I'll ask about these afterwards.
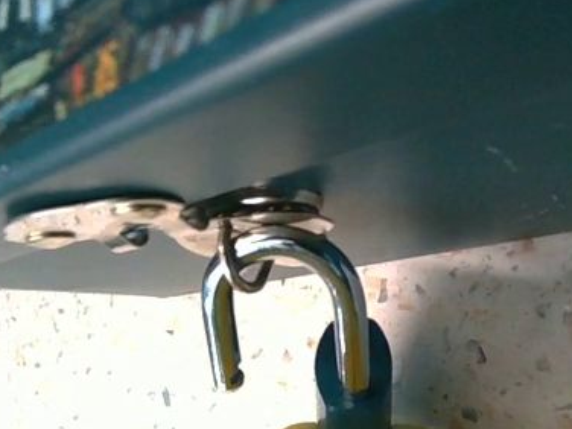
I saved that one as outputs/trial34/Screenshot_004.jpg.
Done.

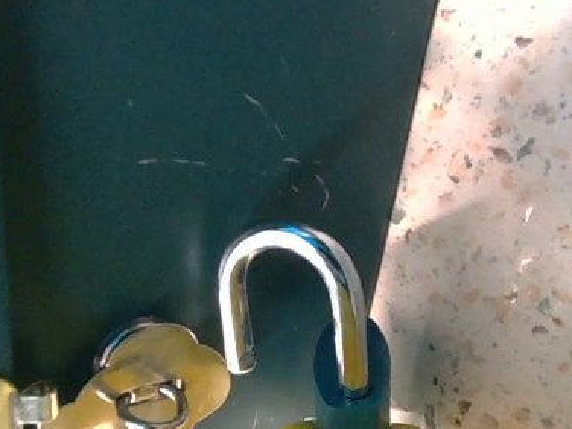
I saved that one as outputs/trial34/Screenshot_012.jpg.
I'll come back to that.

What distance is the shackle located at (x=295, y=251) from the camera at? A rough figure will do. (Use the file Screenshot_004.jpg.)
73 millimetres

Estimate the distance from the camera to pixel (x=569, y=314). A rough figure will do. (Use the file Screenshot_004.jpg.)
87 millimetres

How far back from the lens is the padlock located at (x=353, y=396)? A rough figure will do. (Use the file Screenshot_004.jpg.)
79 millimetres

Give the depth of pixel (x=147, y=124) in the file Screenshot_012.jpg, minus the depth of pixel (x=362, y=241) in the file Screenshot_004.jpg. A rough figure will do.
-26 millimetres

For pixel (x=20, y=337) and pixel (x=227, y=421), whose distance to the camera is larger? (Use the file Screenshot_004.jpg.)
pixel (x=20, y=337)

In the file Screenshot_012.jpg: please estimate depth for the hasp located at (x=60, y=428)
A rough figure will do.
74 millimetres

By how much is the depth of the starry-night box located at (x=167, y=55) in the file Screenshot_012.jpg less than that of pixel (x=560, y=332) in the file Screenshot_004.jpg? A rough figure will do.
22 millimetres

